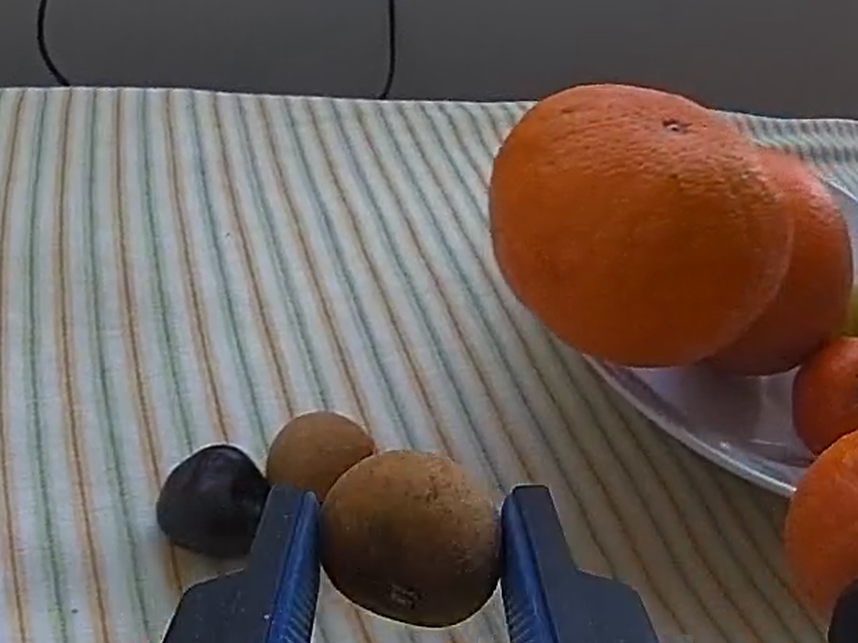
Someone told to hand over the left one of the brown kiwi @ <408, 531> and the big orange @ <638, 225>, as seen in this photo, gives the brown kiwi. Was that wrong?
No

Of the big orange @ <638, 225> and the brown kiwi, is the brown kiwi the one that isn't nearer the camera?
No

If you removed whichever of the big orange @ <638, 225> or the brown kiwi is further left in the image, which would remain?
The big orange

